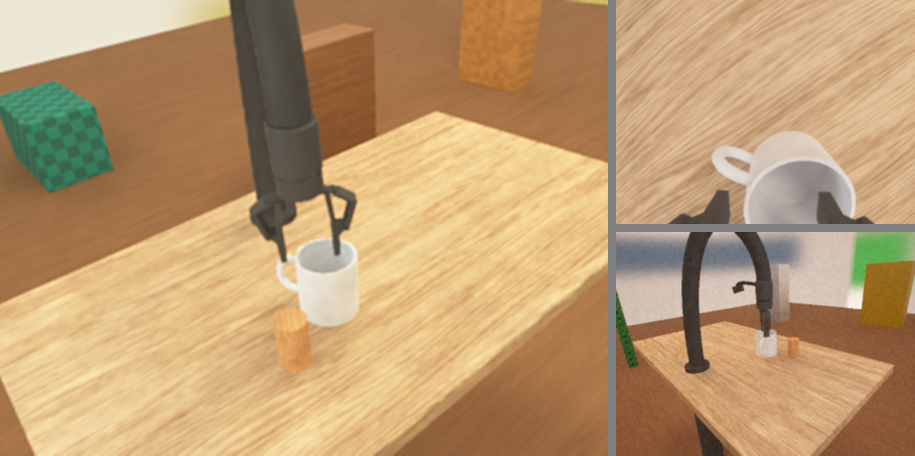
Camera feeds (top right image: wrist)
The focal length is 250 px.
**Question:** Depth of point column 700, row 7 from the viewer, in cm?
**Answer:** That's 24.9 cm.

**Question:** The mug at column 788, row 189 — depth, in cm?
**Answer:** Around 26.8 cm.

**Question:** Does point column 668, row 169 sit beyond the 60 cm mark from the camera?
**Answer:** No

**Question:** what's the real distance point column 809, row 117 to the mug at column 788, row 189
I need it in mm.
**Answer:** 83 mm

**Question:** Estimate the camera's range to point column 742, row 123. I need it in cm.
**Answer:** Maybe 26.3 cm.

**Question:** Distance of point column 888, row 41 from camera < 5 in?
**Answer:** No

